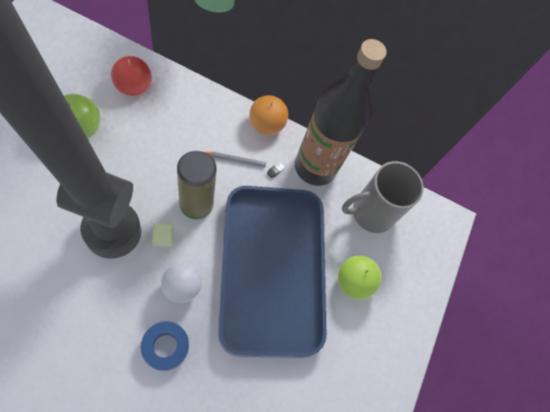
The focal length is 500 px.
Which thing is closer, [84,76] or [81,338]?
[81,338]

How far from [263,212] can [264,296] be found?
0.14 meters

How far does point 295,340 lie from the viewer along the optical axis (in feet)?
2.40

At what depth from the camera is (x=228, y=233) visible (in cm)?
77.8

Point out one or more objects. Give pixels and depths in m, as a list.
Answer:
- mug (394, 189): 0.812 m
- pen (236, 158): 0.822 m
- tray (272, 274): 0.764 m

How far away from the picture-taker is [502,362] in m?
1.72

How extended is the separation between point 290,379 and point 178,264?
9.04 inches

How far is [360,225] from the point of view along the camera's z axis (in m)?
0.82

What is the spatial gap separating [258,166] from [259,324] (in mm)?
258

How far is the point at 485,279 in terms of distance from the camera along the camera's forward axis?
6.014 feet

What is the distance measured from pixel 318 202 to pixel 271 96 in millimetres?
192

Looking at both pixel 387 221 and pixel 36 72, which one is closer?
pixel 36 72

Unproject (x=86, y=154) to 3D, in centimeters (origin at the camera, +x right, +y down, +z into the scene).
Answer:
(-18.1, -4.9, 48.5)

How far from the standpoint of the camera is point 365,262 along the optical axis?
2.408 feet

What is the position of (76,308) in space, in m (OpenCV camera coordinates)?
(-0.277, 0.144, 0.707)

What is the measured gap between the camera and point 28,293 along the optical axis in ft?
2.31

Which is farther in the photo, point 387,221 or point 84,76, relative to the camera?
point 84,76

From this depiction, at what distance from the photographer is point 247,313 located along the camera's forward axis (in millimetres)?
736
